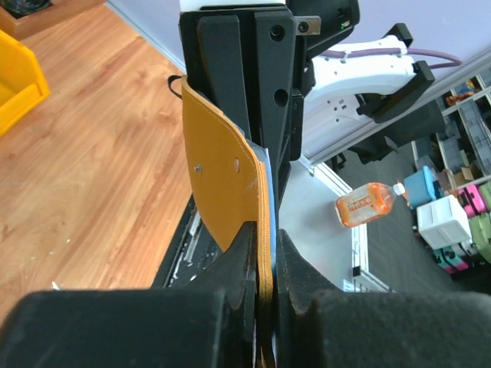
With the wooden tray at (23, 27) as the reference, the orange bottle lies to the right in the picture.
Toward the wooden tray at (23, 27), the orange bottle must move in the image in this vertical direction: up.
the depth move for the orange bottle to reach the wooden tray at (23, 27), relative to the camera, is closer
